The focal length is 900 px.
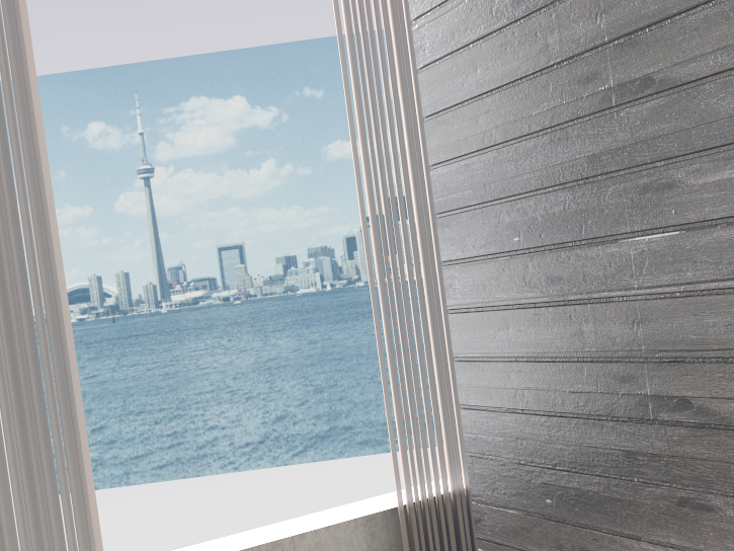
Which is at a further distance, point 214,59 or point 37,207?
point 214,59

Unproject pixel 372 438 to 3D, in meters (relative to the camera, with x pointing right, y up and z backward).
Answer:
(0.18, -5.74, -31.48)

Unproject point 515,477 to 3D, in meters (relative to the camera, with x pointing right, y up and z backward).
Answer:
(0.36, -0.50, -2.19)

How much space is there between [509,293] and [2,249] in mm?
1263

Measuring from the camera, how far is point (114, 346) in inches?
1236

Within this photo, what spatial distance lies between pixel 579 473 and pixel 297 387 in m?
29.8

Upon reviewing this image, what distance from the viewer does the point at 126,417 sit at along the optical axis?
103ft

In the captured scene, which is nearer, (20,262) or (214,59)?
(20,262)

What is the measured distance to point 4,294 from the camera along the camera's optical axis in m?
2.26

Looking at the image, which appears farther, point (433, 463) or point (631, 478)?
point (433, 463)

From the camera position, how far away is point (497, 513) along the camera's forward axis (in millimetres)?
2266

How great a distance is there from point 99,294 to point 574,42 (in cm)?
3112

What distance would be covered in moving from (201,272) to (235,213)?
2.40 m

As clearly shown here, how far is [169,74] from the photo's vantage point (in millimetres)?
31566

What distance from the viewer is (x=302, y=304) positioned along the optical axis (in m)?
31.5

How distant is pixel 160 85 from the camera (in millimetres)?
31546

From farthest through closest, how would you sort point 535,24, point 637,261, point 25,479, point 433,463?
point 433,463
point 25,479
point 535,24
point 637,261

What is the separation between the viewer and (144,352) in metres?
31.4

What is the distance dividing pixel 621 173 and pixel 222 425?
30602 mm

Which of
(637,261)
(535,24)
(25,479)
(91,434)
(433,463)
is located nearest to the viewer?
(637,261)

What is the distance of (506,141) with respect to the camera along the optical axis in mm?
2103

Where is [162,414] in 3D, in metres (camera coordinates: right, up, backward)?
(-7.23, -4.92, -31.36)

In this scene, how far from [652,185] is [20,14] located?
1616 millimetres
